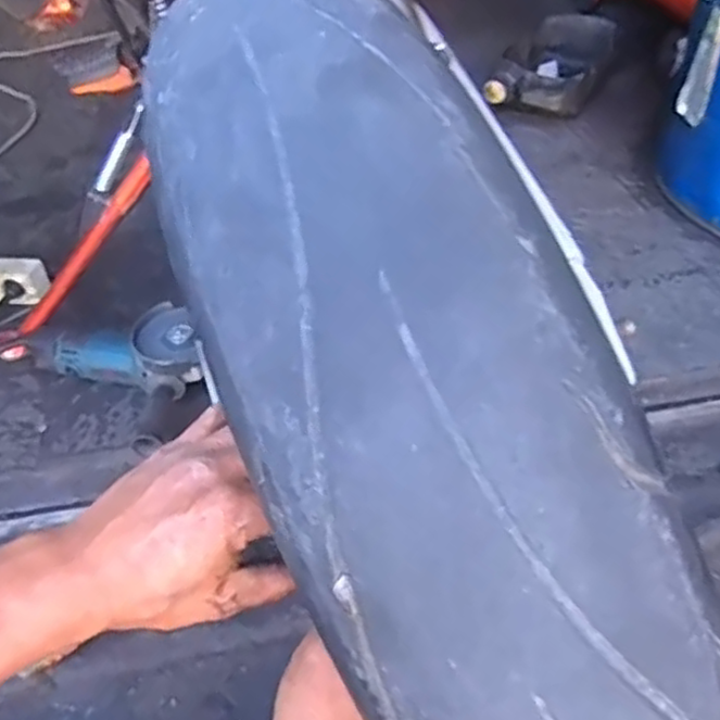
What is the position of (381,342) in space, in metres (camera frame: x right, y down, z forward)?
(0.007, -0.005, 0.225)

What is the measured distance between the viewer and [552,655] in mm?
223

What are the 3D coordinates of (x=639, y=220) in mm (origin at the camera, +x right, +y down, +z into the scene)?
(420, -209, 1109)

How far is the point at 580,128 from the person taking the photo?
4.447 feet

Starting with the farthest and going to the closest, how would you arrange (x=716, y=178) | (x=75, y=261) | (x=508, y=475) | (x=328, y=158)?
(x=716, y=178) > (x=75, y=261) > (x=328, y=158) > (x=508, y=475)

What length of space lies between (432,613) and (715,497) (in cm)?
66.2

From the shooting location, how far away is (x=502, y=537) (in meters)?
0.218

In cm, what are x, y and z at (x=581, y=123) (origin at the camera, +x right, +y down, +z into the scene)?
(41.2, -44.1, 136.7)

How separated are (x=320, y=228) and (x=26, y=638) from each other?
22.9 centimetres

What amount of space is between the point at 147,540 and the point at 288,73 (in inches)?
8.71

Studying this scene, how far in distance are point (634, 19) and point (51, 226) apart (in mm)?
1349

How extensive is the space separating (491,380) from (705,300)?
87.7cm

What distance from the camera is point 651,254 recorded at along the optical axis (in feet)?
3.444

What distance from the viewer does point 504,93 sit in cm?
131.7

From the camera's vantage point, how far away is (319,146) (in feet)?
0.806

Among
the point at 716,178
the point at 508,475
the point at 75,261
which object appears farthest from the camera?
the point at 716,178

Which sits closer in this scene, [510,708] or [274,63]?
[510,708]

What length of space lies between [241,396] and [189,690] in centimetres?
54.9

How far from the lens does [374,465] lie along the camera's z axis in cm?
22.2

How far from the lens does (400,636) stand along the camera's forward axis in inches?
8.96

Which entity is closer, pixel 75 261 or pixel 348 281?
pixel 348 281

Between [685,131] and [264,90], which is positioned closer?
[264,90]

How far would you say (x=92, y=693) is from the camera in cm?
68.8
